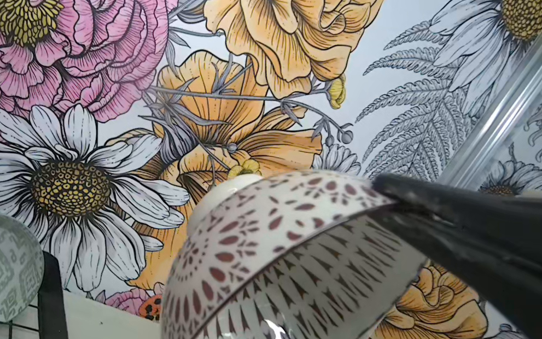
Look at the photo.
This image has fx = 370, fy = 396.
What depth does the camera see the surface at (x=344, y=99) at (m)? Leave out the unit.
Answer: 0.614
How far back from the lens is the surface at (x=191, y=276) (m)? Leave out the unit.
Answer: 0.115
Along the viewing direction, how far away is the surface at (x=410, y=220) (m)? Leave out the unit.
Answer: 0.123
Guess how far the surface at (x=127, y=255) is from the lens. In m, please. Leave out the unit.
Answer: 0.511
